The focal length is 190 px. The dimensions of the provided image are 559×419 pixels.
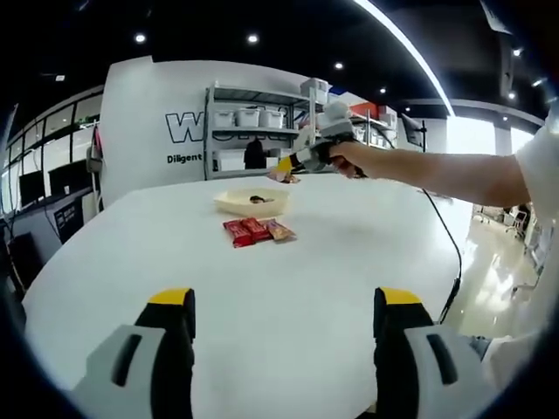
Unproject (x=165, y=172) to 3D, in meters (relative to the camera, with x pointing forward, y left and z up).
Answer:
(2.139, 1.616, 0.528)

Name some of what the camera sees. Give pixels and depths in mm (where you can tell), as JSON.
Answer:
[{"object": "white table", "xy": [288, 349], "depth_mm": 129}, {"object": "black cable", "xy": [458, 264]}, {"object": "cream container", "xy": [251, 202]}]

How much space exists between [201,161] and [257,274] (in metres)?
2.50

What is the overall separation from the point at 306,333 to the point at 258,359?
0.05m

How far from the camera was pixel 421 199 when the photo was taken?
0.71 m

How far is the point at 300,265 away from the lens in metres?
0.26

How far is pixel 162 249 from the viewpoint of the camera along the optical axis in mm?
286

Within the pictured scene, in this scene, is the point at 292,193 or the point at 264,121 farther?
the point at 264,121

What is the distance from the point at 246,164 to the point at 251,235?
2.03m

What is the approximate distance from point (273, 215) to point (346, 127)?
0.889ft

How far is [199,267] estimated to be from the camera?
246mm

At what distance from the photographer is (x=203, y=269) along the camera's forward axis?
0.798 feet

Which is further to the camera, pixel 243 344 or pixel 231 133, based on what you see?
pixel 231 133

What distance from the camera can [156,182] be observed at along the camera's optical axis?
209.9cm

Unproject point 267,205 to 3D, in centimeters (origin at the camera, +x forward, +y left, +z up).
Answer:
(45.2, 3.6, 1.2)

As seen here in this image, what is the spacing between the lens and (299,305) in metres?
0.19

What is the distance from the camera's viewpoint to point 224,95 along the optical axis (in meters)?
2.00

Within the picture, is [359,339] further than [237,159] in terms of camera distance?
No
